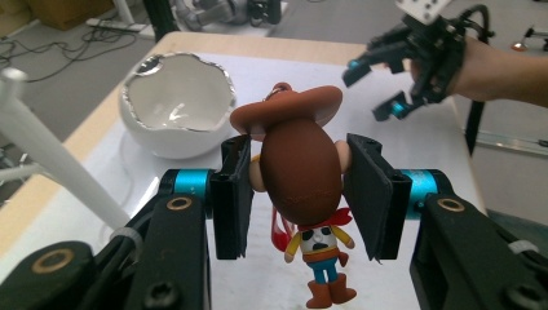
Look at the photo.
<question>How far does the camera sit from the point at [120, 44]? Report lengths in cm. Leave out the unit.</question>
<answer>184.8</answer>
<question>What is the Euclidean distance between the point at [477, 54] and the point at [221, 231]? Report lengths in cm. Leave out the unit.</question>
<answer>36.3</answer>
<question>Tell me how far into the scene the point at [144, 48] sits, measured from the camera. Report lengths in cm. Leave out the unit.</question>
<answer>180.8</answer>
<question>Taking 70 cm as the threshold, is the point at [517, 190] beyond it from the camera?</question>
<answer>Yes</answer>
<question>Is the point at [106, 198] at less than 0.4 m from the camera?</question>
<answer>Yes</answer>
